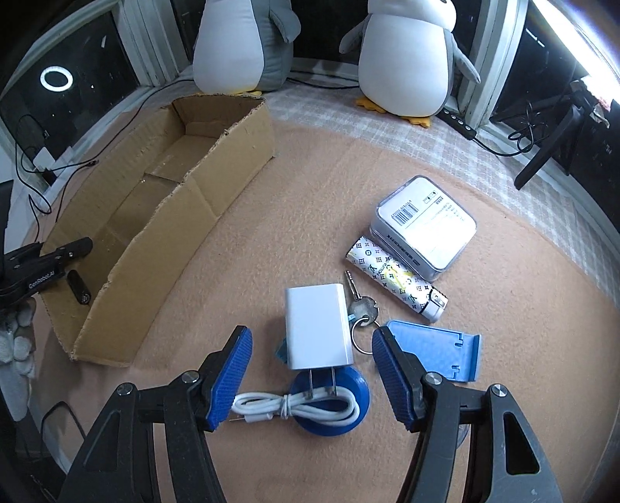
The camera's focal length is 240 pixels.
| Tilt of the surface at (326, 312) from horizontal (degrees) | 3 |
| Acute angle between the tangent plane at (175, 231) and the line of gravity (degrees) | 4 |
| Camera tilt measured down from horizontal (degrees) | 62 |
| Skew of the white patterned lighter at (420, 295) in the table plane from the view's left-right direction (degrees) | 40 |
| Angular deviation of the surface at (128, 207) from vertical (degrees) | 89 |
